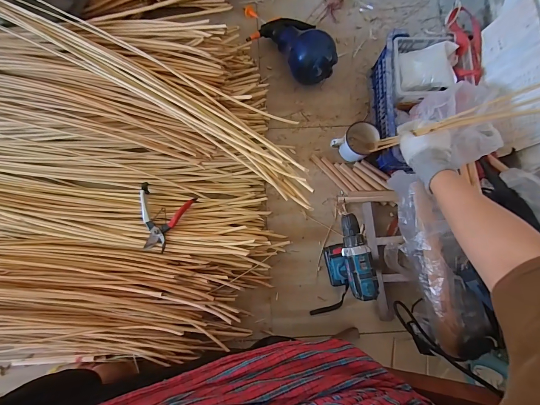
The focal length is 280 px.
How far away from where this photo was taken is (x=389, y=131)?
2.326 ft

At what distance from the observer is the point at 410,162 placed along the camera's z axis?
0.50 metres

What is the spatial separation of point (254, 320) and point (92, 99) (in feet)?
2.25

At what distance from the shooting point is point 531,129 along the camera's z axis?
1.925ft

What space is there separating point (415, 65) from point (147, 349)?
0.97m

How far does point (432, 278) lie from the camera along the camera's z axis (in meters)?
0.50

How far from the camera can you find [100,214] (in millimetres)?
780

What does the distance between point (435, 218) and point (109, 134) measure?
29.47 inches

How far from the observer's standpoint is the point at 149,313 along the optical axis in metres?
0.68

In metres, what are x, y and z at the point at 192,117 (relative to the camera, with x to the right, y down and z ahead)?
(-0.172, -0.190, 0.619)

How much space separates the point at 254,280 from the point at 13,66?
0.79 m

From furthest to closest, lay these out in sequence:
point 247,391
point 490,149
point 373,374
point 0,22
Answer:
1. point 0,22
2. point 490,149
3. point 373,374
4. point 247,391

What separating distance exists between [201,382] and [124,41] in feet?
2.39

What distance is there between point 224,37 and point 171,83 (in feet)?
0.53

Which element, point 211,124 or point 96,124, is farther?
point 96,124

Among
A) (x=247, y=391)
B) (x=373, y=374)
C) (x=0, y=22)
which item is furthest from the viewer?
(x=0, y=22)

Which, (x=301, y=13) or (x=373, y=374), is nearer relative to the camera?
(x=373, y=374)

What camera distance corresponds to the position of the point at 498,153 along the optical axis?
66.1 cm

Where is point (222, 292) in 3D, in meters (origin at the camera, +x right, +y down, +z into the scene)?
(-0.120, 0.226, 0.702)

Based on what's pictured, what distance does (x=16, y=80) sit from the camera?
2.198 feet

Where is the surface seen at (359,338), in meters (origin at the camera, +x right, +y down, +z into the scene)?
(0.244, 0.368, 0.754)

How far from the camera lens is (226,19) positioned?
84.3 cm
